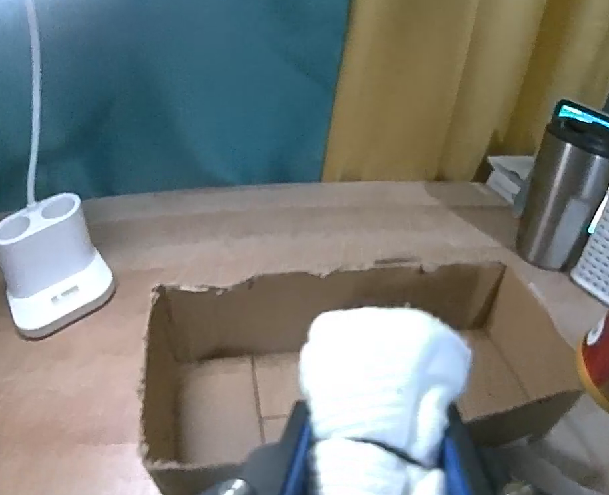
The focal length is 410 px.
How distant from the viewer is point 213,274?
36.5 cm

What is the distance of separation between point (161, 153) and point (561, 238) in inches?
18.32

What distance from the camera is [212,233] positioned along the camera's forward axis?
422 mm

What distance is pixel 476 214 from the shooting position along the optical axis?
49.1cm

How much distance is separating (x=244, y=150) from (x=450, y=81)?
0.871ft

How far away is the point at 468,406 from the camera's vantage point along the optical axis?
248mm

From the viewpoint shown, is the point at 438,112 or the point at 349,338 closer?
the point at 349,338

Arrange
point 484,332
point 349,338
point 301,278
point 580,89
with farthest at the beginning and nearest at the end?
point 580,89, point 484,332, point 301,278, point 349,338

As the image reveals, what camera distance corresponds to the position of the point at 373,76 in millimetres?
446

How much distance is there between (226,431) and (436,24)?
452 millimetres

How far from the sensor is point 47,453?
0.204 m

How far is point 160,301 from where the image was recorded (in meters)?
0.239

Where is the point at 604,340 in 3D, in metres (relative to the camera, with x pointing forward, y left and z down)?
(0.142, -0.133, 0.038)

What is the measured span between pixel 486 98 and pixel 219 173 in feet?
1.236

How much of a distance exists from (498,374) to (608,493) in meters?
0.129

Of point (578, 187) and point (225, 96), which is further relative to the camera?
point (225, 96)

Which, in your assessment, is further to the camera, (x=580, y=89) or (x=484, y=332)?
(x=580, y=89)

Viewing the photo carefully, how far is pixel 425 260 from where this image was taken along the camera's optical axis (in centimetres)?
40.0

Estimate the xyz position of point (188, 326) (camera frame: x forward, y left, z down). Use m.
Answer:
(0.257, 0.077, 0.049)

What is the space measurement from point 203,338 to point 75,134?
0.327 metres

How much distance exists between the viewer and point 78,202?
324mm

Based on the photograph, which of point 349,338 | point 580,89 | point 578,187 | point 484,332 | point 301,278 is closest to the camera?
point 349,338

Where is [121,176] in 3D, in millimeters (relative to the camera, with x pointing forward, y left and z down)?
(471, 231, -94)
